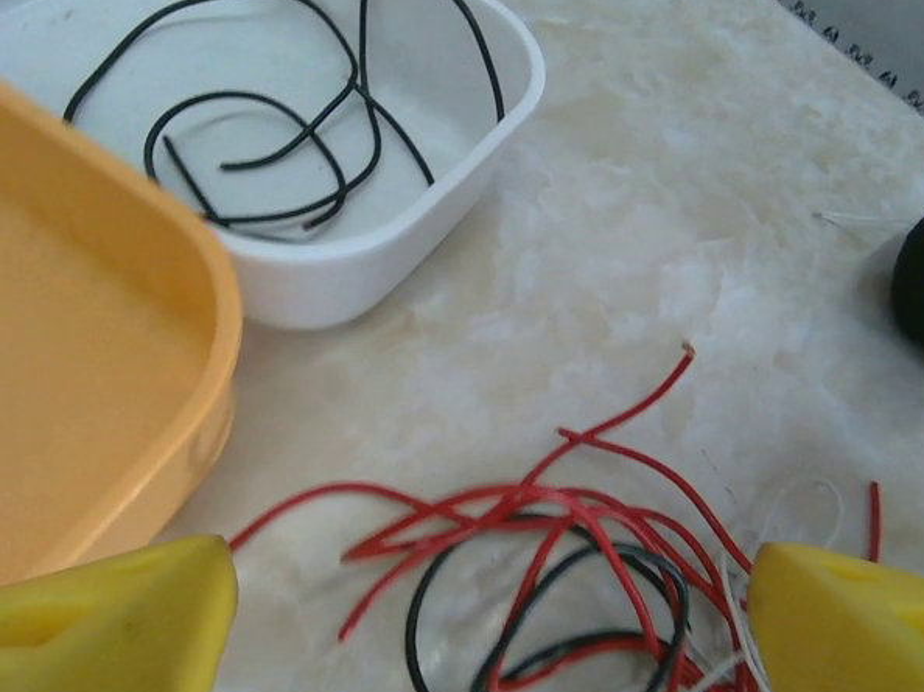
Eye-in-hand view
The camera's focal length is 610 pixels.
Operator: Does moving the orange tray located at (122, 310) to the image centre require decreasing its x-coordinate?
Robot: No
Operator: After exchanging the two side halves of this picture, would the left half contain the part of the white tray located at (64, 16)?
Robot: No
